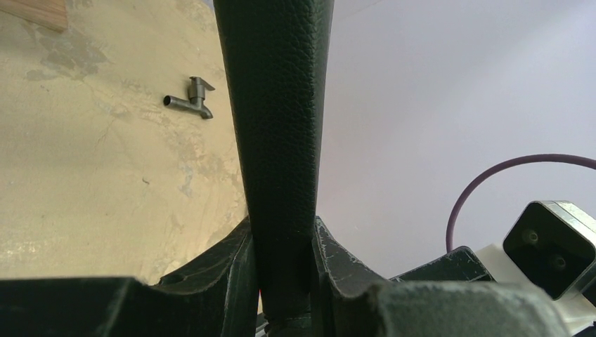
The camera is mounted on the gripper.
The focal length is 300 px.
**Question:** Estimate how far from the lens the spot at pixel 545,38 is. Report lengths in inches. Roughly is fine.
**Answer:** About 25 inches.

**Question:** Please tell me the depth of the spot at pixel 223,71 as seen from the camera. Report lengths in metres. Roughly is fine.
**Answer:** I'd estimate 0.70 metres.

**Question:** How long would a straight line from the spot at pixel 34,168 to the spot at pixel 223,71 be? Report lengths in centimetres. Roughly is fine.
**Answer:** ~45 centimetres

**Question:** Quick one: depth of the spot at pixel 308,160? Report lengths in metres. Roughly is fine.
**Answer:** Estimated at 0.09 metres.

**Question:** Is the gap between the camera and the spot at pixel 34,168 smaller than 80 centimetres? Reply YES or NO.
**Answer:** YES

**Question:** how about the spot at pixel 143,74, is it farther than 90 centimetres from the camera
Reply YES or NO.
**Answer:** NO

